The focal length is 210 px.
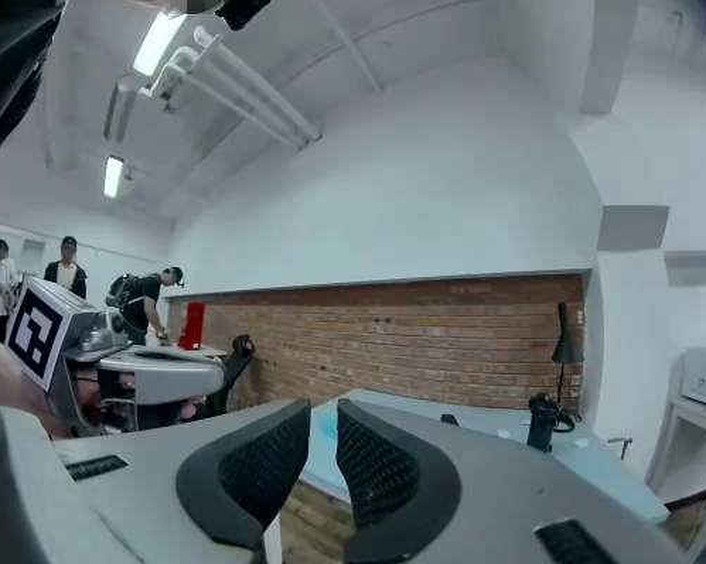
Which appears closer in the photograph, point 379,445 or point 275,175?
point 379,445

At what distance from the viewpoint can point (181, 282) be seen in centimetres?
282.2

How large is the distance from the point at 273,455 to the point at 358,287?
54.20 inches

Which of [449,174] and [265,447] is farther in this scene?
[449,174]

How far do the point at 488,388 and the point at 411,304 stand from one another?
0.621m

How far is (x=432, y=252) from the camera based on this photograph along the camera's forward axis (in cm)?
111.4

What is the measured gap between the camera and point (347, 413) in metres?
0.092

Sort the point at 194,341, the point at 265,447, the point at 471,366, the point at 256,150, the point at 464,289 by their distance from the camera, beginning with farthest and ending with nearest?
the point at 256,150, the point at 194,341, the point at 464,289, the point at 471,366, the point at 265,447

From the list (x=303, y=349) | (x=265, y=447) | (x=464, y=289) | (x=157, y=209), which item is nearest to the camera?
(x=265, y=447)

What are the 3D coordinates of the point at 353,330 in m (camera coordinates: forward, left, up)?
(1.399, -0.003, -0.319)

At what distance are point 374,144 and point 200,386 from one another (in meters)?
1.738

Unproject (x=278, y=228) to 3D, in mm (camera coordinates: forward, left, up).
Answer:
(1777, 649, 478)

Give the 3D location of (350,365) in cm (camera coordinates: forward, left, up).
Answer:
(135.0, 1.2, -54.8)

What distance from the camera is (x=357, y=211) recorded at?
140.1 centimetres

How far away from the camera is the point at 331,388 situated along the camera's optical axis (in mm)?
1375

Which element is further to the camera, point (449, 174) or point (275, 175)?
point (275, 175)

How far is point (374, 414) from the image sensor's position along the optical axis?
89mm

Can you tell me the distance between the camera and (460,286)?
1141mm

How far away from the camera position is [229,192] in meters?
2.484

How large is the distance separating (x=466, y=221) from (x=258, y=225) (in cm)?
178.0

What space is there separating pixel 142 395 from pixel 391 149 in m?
1.681

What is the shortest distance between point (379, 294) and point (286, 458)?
1301 millimetres

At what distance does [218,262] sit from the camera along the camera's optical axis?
7.361ft
